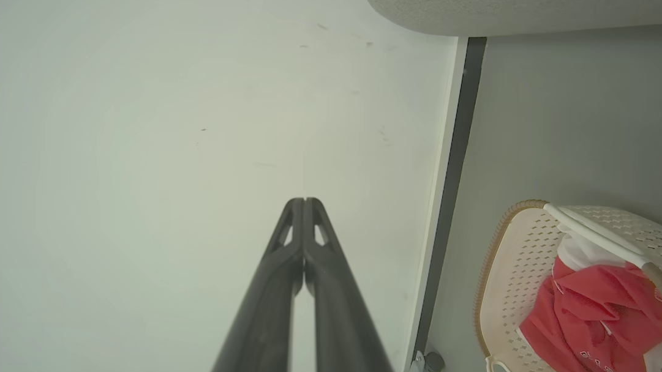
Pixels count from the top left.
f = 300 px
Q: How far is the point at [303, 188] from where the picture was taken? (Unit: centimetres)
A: It's roughly 67.9cm from the lens.
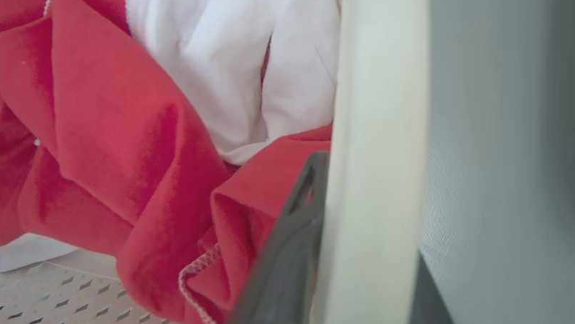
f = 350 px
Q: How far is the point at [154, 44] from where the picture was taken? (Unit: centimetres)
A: It's roughly 15.0cm from the lens.
